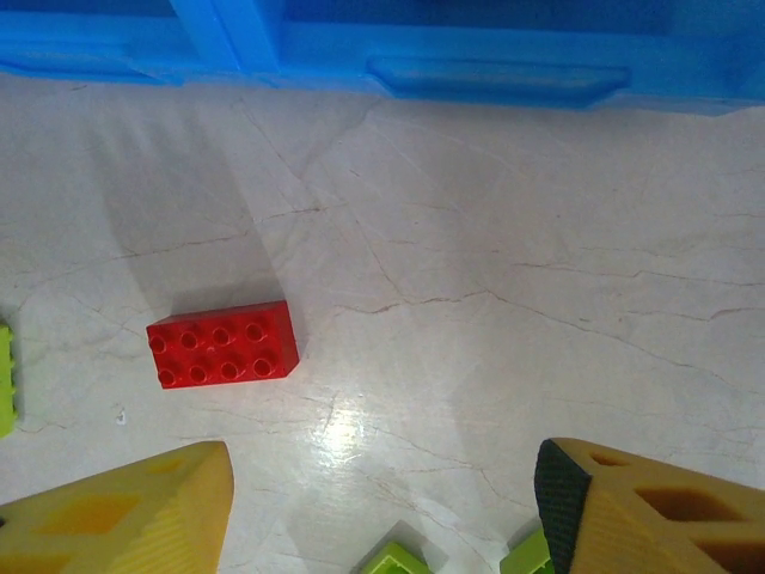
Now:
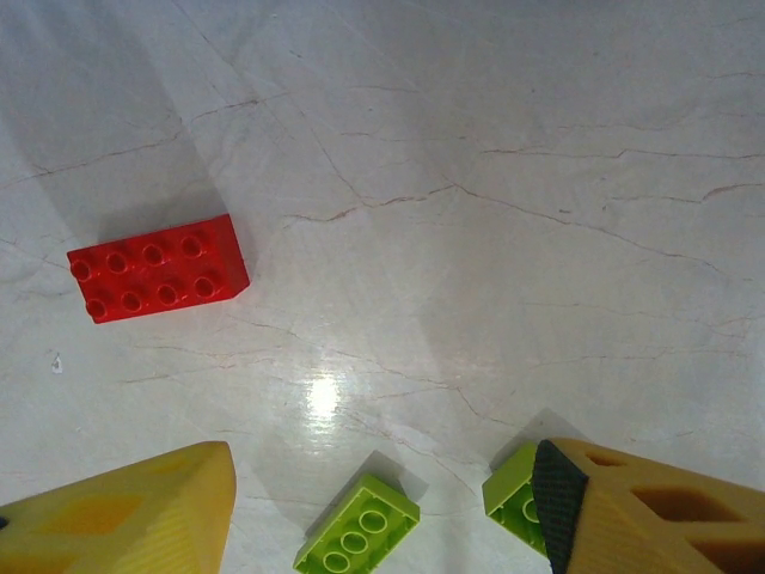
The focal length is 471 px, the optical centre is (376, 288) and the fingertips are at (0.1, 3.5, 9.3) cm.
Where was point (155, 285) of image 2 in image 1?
[219, 362]
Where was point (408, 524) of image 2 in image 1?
out of view
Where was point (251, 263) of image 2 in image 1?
[302, 344]
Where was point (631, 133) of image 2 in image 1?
[646, 257]
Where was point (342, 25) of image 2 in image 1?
[396, 153]
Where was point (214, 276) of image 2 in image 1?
[271, 358]
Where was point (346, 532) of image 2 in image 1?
out of view
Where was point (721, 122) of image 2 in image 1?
[726, 253]
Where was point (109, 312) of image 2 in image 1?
[177, 381]
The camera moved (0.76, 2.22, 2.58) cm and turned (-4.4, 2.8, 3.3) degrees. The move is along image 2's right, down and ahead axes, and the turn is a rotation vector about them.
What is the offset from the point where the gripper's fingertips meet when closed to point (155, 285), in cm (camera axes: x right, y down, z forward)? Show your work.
In image 1: (219, 362)
Lens distortion: small
Without the rotation = (219, 362) rotated by (4.4, -2.8, -3.3) degrees = (198, 336)
Parallax in y = 336 - 285 = 51 px
Pixels from centre = 336 - 288 = 48 px
Depth = (focal length × move down - pixels from centre × move ahead) / parallax = (471 × 2.22 - 48 × 2.58) / 51 = (1045.62 - 123.84) / 51 = 921.78 / 51 = 18.1 cm
Right of the camera = (x - centre x) × depth / focal length = (155 - 376) × 18.1 / 471 = -8.5 cm
Down from the camera = (y - centre y) × depth / focal length = (285 - 288) × 18.1 / 471 = -0.1 cm
Offset = (right, down, depth) - fingertips = (-8.5, -0.1, 18.1) - (0.1, 3.5, 9.3) = (-8.6, -3.6, 8.8) cm
Between the fingers? no
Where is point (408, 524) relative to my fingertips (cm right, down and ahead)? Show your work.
In image 1: out of view, so can't triangulate
Estimated depth ≈ 21.4 cm
Right of the camera = (x - centre x) × depth / focal length = (408 - 376) × 21.4 / 471 = 1.5 cm
Down from the camera = (y - centre y) × depth / focal length = (524 - 288) × 21.4 / 471 = 10.7 cm
Offset = (right, down, depth) - fingertips = (1.5, 10.7, 21.4) - (0.1, 3.5, 9.3) = (1.4, 7.2, 12.1) cm
Between the fingers? no
